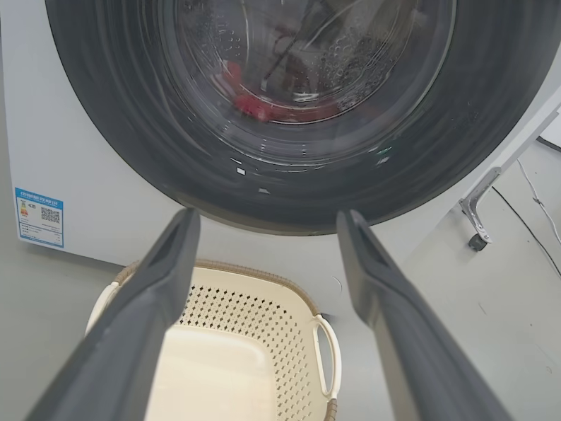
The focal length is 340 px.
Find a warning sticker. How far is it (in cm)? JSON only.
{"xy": [40, 209], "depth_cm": 46.4}
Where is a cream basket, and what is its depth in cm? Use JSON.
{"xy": [238, 371], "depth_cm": 49.3}
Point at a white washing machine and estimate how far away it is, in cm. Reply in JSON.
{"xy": [279, 68], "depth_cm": 42.8}
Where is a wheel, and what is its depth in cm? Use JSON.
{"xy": [477, 243], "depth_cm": 104.6}
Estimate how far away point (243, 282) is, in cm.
47.7
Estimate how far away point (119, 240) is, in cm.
49.6
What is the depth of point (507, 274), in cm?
101.9
